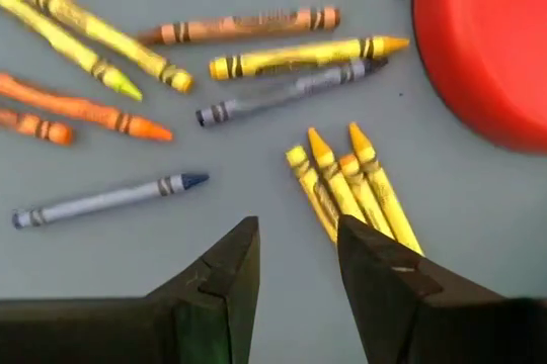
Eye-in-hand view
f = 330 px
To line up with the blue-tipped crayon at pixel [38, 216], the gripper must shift left.
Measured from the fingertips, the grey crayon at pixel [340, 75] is 8.1 centimeters away.
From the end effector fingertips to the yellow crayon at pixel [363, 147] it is 6.5 centimeters.
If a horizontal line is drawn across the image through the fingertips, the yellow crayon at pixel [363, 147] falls above it.
